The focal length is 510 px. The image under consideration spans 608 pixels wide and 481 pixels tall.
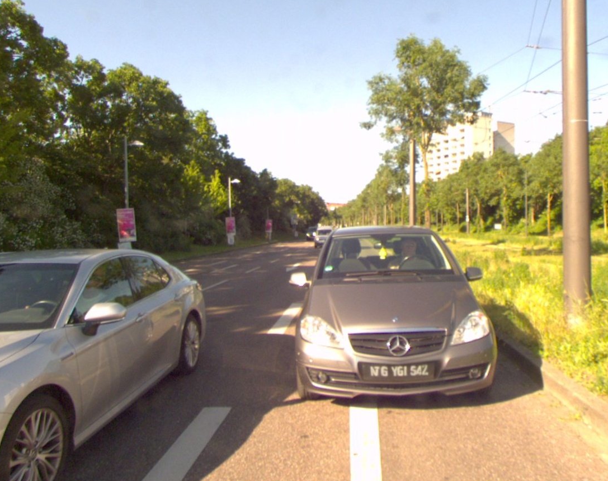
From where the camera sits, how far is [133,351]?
14.3ft

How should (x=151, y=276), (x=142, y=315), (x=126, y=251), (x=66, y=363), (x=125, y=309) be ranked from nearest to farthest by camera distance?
(x=66, y=363)
(x=125, y=309)
(x=142, y=315)
(x=151, y=276)
(x=126, y=251)

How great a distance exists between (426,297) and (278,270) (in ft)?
56.2

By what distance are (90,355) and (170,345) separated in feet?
4.81

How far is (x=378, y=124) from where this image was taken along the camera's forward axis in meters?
20.5

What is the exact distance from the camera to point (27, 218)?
24284 mm

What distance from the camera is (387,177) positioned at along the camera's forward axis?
37.3 meters

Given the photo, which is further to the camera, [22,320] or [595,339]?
[595,339]

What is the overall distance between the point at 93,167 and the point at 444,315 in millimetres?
26590

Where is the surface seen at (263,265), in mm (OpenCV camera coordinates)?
(-1830, 1187, 24524)

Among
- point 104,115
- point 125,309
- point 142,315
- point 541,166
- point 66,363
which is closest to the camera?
point 66,363

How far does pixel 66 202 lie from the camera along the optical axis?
91.3 ft

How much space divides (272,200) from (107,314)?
58.9m

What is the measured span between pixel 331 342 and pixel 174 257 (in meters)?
27.6

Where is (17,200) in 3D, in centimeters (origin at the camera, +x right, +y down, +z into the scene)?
(-1281, -184, 2392)

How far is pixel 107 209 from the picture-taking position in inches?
1181

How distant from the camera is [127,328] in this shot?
440cm

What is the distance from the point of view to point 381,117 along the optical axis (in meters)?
20.2

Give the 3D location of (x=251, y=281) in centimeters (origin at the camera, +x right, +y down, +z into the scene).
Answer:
(-168, 137, 1736)

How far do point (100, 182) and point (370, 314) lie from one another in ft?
99.7

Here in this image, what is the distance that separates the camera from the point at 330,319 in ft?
14.8

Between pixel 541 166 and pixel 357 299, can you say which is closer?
pixel 357 299

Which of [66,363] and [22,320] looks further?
[22,320]
